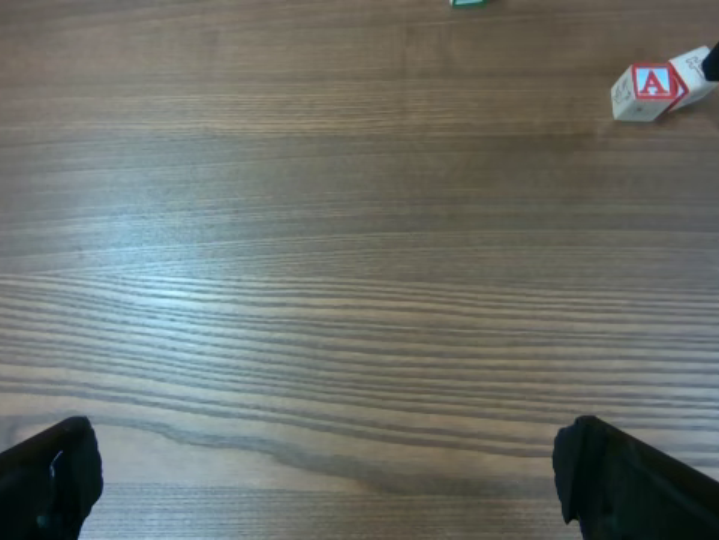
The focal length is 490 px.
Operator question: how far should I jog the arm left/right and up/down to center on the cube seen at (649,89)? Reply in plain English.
I'd say 8.9 inches to the right and 1.5 inches up.
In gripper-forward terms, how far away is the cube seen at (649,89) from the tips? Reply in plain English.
Approximately 11.8 inches.
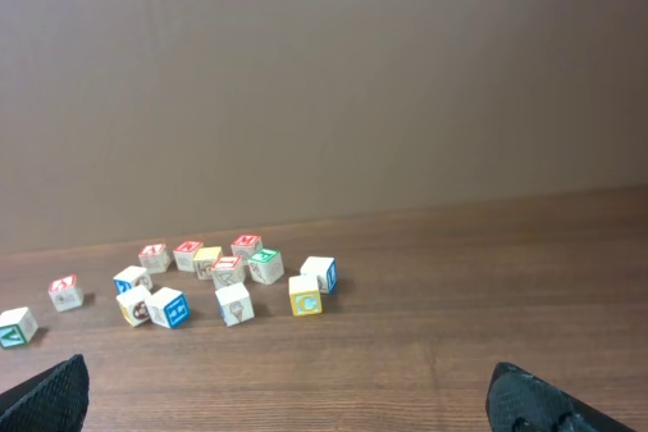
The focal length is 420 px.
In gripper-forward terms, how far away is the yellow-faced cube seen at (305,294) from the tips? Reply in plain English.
Approximately 11.1 inches.
